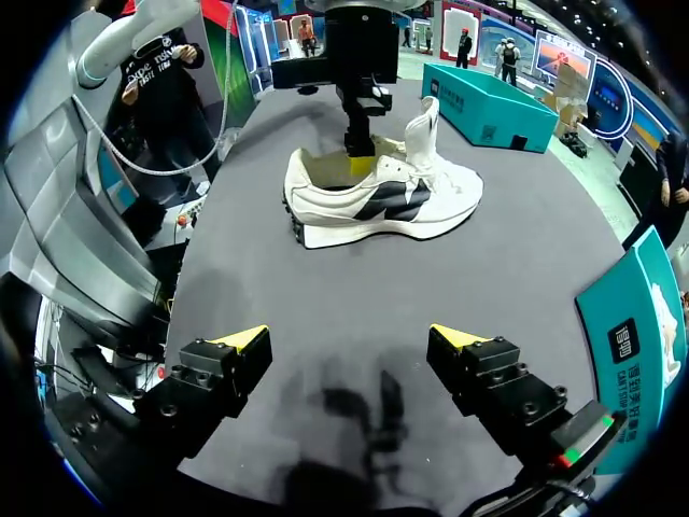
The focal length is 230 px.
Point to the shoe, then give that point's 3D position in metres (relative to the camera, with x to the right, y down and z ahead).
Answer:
(378, 206), at (0.033, -0.049, 0.261)

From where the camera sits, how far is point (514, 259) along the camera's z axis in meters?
0.27

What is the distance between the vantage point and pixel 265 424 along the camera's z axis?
0.17 meters

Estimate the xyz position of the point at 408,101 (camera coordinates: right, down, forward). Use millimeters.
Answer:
(195, -486, 628)

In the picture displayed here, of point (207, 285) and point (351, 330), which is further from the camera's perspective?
point (207, 285)

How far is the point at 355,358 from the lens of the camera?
21.9cm

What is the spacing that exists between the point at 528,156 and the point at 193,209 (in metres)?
1.06

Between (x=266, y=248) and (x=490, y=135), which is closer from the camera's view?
(x=266, y=248)

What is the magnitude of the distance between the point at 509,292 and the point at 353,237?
0.23 meters

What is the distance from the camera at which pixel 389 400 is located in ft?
0.62

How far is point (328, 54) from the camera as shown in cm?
14.0

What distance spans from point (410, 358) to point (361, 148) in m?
0.23

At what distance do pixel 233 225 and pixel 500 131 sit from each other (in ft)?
2.00

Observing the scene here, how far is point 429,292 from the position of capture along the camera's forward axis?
257mm

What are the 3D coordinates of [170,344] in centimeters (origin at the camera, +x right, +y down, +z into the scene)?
(-24.8, 13.3, 22.3)

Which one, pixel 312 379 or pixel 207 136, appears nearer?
pixel 312 379

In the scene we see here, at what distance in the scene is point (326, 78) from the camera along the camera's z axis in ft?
0.51

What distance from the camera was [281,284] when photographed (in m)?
0.27
